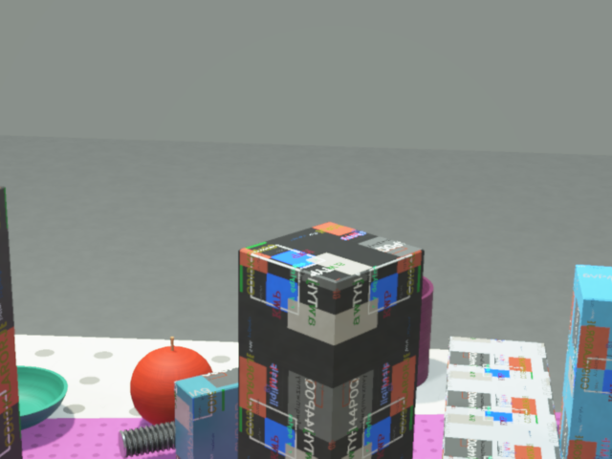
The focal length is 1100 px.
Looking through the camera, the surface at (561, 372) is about 283.2 centimetres away.
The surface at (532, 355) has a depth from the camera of 78.4 centimetres.
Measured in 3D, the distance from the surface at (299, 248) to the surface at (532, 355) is 28.4 centimetres.
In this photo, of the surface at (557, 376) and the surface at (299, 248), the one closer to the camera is the surface at (299, 248).
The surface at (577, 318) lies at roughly 62.0 centimetres from the camera.
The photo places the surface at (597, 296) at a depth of 59.6 centimetres.
